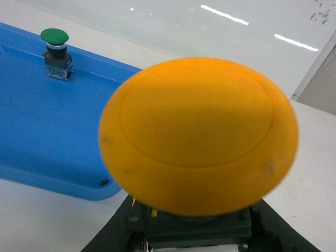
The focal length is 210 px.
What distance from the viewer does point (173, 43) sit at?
20.99 inches

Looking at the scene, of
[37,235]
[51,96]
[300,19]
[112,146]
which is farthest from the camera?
[300,19]

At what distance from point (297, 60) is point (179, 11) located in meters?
0.322

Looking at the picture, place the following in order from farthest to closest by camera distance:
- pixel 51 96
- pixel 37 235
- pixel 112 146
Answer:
1. pixel 51 96
2. pixel 37 235
3. pixel 112 146

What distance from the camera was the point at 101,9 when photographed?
0.508m

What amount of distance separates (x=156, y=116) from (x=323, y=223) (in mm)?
394

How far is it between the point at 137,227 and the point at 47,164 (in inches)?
9.56

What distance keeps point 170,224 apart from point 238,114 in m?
0.042

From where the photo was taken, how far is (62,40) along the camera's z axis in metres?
0.311

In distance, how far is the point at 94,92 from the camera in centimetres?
36.3

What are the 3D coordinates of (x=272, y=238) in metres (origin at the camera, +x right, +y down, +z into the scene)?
(0.032, 0.034, 0.065)

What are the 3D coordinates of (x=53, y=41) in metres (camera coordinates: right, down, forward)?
(-0.173, -0.131, 0.306)

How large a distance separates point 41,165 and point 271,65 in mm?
549

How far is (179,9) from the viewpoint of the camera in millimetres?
492

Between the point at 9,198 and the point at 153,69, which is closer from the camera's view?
the point at 153,69

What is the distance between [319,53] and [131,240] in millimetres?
635

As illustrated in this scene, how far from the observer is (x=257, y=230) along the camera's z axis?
69mm

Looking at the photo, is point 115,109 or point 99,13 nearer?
point 115,109

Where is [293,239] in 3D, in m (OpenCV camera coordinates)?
(0.038, 0.034, 0.064)

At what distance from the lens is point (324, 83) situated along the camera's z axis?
56.3 cm

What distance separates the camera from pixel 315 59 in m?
0.525

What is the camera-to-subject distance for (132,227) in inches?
2.70

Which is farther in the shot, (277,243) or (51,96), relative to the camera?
(51,96)
